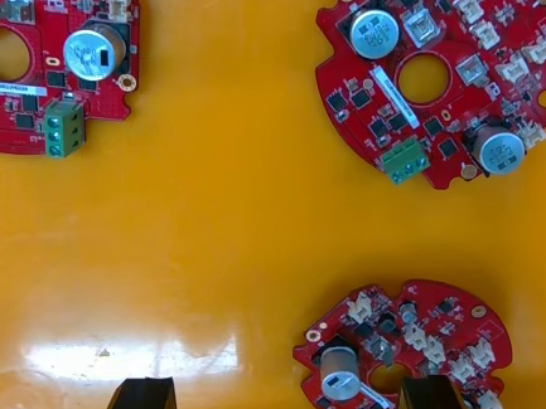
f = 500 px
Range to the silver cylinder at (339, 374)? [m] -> Approximately 0.200 metres.
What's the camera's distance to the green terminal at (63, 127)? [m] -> Approximately 0.167 metres.
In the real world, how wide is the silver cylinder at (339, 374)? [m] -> Approximately 0.015 metres.
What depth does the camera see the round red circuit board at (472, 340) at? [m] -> Approximately 0.211 metres.
